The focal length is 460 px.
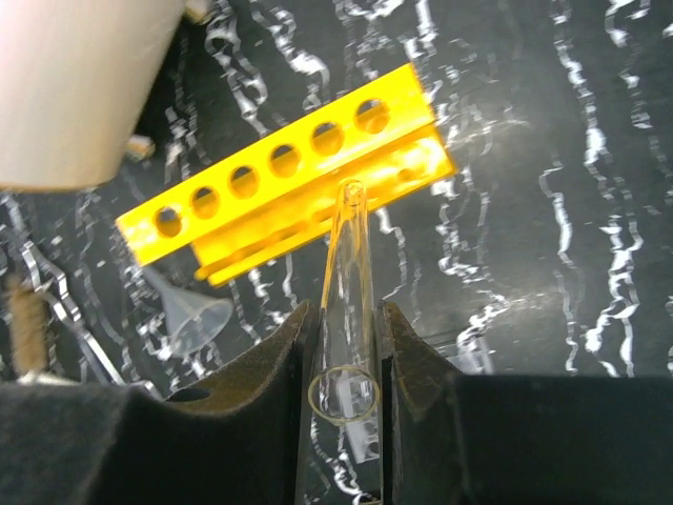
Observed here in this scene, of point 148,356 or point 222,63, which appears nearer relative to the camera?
point 222,63

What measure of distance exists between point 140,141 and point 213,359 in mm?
206

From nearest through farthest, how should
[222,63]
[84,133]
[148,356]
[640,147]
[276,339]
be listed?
[276,339] < [84,133] < [640,147] < [222,63] < [148,356]

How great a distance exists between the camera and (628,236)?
0.35m

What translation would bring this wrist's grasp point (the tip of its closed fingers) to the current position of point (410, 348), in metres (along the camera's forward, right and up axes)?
(-0.052, 0.012, -0.002)

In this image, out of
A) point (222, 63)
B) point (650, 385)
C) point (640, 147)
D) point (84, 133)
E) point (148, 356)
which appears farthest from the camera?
point (148, 356)

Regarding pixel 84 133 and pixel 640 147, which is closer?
pixel 84 133

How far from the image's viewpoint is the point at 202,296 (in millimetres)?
421

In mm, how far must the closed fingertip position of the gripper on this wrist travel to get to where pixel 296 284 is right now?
267

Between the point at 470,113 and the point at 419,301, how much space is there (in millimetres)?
162

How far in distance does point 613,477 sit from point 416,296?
369 millimetres

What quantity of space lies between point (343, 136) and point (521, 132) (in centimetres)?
15.7

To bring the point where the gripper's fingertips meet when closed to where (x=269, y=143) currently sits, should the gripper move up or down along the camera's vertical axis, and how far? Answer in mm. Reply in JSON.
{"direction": "up", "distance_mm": 90}

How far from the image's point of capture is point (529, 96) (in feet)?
1.14

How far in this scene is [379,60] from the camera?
1.201 feet

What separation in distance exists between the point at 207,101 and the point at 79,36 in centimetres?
15.7

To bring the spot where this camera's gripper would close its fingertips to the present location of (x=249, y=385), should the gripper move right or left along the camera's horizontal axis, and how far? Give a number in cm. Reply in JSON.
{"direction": "left", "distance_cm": 1.9}

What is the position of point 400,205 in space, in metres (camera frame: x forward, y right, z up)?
(0.383, 0.054, 0.039)

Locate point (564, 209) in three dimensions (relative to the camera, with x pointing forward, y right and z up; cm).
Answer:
(35.7, 18.5, 3.5)

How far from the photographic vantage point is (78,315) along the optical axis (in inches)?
18.15

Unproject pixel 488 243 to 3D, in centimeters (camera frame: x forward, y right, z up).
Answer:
(37.3, 12.8, 0.7)

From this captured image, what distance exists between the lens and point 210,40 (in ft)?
1.28

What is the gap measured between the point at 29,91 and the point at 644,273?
1.416ft

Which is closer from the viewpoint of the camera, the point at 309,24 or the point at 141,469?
the point at 141,469

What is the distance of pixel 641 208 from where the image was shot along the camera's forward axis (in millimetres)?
345

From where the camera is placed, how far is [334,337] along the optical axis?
139 millimetres

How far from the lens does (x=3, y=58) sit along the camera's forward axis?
8.84 inches
